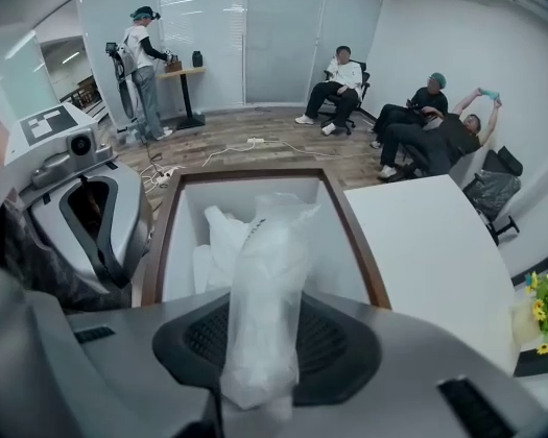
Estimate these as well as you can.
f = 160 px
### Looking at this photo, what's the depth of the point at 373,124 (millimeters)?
2472 mm

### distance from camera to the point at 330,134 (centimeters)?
201.9 cm

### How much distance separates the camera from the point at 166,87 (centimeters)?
160.1 cm

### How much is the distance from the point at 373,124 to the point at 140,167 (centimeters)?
378.0 cm

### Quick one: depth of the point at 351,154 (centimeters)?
176.5 cm

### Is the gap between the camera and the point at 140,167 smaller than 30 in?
No

